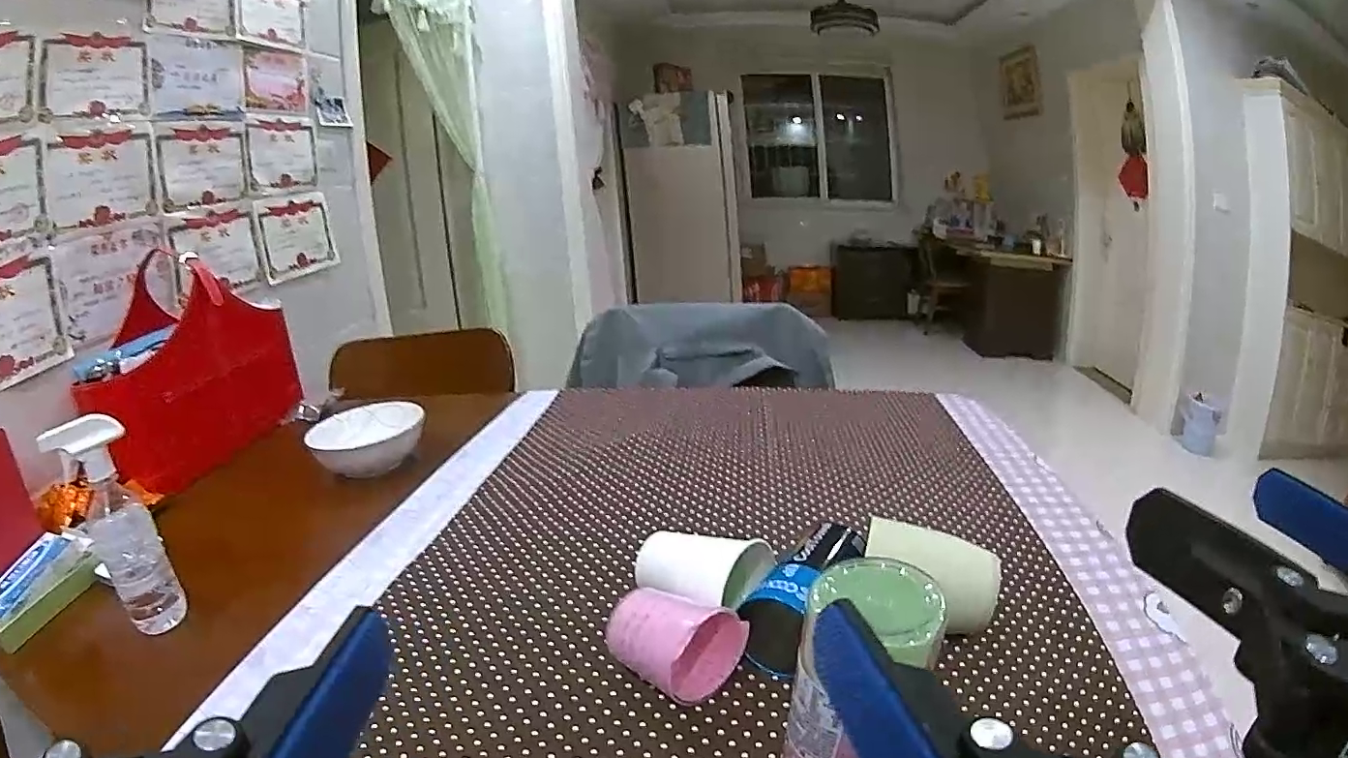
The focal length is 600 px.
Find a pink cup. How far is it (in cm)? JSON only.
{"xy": [687, 648], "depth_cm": 33.1}
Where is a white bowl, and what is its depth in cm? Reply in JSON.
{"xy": [364, 451], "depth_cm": 67.4}
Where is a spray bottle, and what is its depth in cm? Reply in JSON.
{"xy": [122, 530], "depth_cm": 40.0}
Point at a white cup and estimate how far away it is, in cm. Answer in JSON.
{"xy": [687, 564], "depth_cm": 39.1}
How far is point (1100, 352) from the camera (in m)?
2.82
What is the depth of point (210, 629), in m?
0.43
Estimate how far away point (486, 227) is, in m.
2.26
